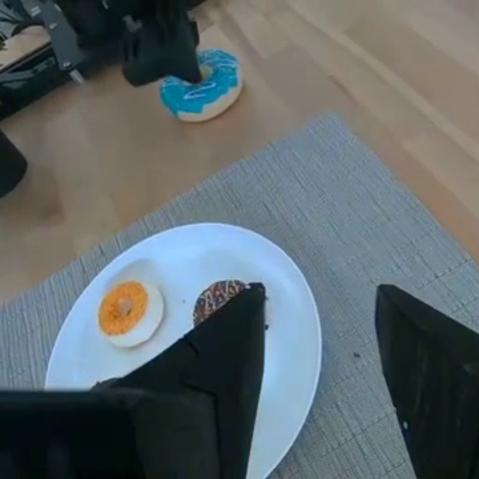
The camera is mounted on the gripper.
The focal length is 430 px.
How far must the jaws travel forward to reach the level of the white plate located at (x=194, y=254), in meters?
0.214 m
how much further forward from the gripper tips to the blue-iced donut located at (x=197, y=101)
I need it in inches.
13.1 in
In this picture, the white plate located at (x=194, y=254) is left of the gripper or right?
Left
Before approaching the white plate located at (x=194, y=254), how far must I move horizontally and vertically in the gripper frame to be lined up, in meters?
Left by 0.083 m, down by 0.073 m
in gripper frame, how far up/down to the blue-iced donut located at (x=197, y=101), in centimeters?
Up by 3.6 cm
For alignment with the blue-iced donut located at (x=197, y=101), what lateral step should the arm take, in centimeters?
Left by 9.6 cm
